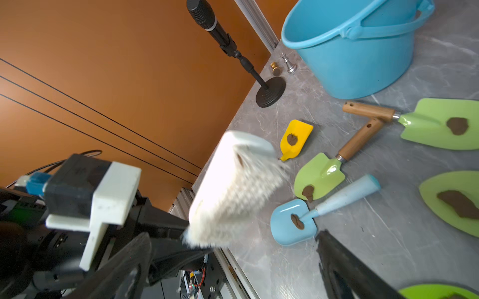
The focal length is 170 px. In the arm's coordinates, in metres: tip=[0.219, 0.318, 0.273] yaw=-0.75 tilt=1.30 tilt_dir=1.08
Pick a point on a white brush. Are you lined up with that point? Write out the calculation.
White brush: at (233, 186)
Where the gripper would land, going straight down: (360, 283)
Gap right in the image: about 0.017 m (measured in the arm's xy plane; from this camera angle, the point appears left of the landing spot)
Gap up in the image: about 0.019 m
Image right, in the arm's axes = (cos(yaw), sin(yaw)) = (cos(-0.75), sin(-0.75)) = (0.732, -0.682)
Image up, in the arm's axes = (-sin(yaw), cos(yaw)) = (0.682, 0.732)
Move = gap right * image right + gap up * image up = 0.017 * (0.732, -0.682) + 0.019 * (0.682, 0.732) = (0.025, 0.002) m
Target = tip + move = (0.219, 0.318) + (0.025, 0.002) = (0.244, 0.320) m
Distance to move = sqrt(0.025^2 + 0.002^2) = 0.025 m
Lined up (within 0.02 m)? 0.025 >= 0.02, so no
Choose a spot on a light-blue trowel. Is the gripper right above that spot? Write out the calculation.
Light-blue trowel: at (292, 222)
Where the gripper would land, going straight down: (360, 283)
Gap right in the image: about -0.077 m
Gap up in the image: about 0.094 m
Image right, in the arm's axes = (cos(yaw), sin(yaw)) = (cos(-0.75), sin(-0.75)) = (0.732, -0.682)
Image up, in the arm's axes = (-sin(yaw), cos(yaw)) = (0.682, 0.732)
Move = gap right * image right + gap up * image up = -0.077 * (0.732, -0.682) + 0.094 * (0.682, 0.732) = (0.008, 0.121) m
Target = tip + move = (0.219, 0.318) + (0.008, 0.121) = (0.227, 0.439) m
Distance to move = sqrt(0.008^2 + 0.121^2) = 0.121 m
Lined up (within 0.02 m)? 0.121 >= 0.02, so no
